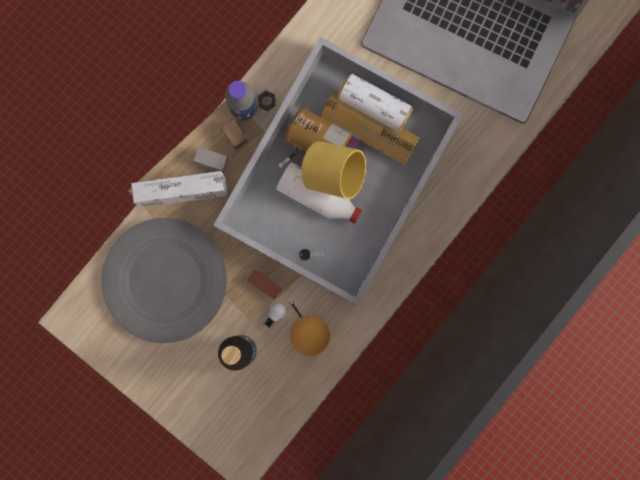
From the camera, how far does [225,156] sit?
1.912 meters

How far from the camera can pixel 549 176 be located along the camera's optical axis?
2.730 m

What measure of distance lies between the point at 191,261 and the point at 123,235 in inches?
5.35

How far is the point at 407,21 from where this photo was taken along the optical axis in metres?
1.958

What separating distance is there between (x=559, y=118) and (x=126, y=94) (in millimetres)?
1160

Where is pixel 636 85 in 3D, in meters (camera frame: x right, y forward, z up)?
(0.841, 2.721, 0.410)

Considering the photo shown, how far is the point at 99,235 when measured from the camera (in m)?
2.710

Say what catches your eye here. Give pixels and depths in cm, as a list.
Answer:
- block [211,159]: 191.2 cm
- bulb [275,314]: 189.9 cm

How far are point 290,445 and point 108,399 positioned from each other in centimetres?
49.1

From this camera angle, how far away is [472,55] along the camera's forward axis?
1953 millimetres

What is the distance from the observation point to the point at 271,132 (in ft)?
6.151

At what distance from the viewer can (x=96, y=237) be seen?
106.68 inches

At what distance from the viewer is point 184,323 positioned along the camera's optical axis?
1.911 metres

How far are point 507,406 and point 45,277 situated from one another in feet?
4.137

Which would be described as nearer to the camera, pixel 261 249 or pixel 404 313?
pixel 261 249

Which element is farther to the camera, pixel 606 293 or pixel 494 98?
pixel 606 293

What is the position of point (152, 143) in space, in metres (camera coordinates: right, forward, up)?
(-0.446, 2.730, 0.257)

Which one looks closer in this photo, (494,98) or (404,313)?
(494,98)
